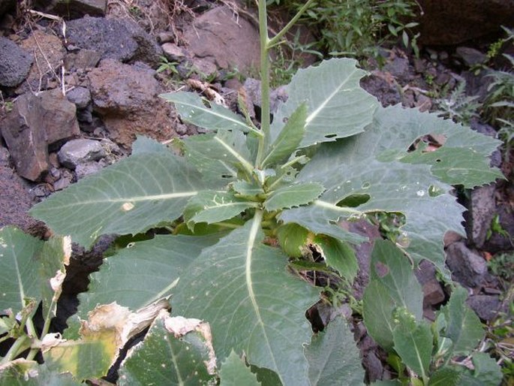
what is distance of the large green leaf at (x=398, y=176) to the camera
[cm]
106.0
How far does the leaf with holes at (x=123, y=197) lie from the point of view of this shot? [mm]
1137
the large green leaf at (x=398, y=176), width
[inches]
7.2
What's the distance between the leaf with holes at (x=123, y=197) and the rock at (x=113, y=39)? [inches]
18.1
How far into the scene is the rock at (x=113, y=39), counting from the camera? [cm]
148.3
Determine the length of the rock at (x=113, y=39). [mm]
182
